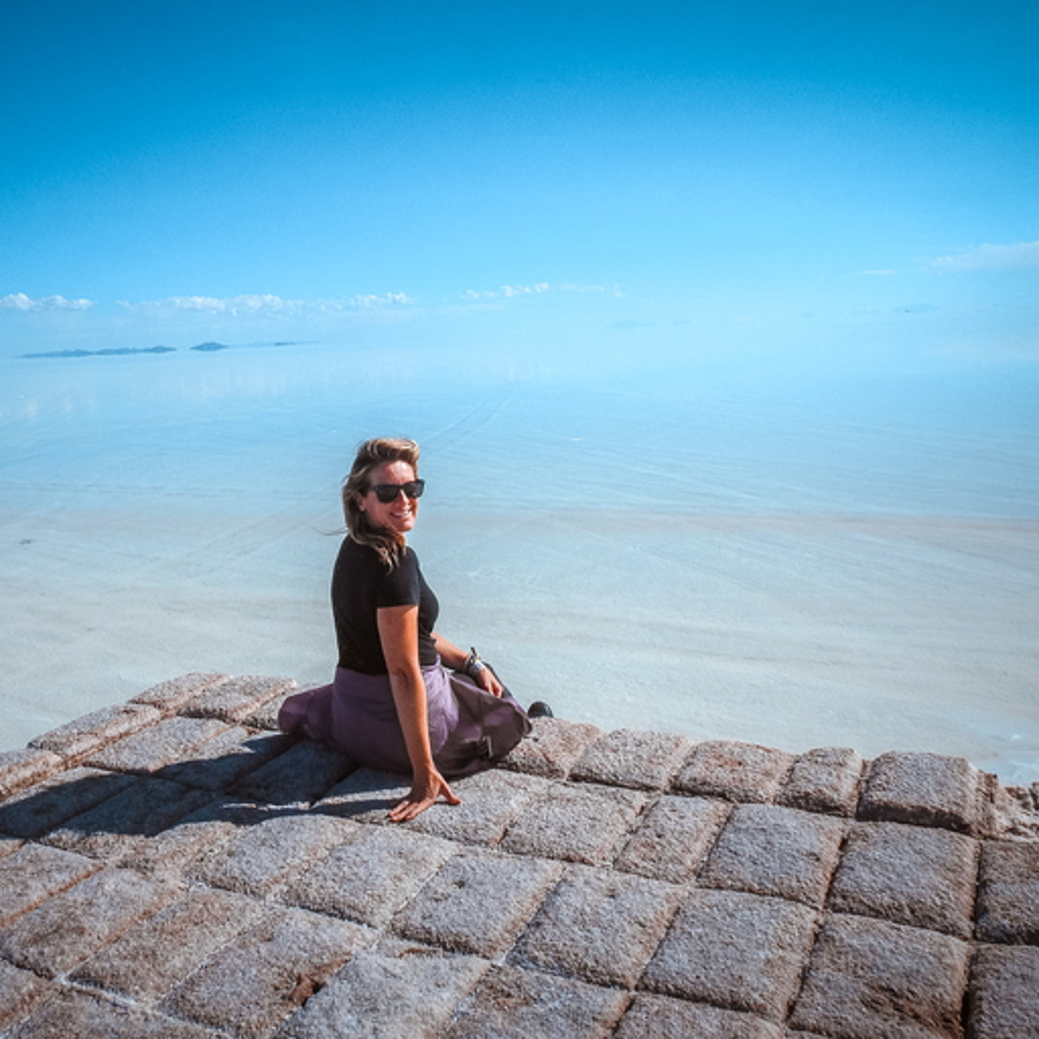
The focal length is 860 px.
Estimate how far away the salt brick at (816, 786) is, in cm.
360.4
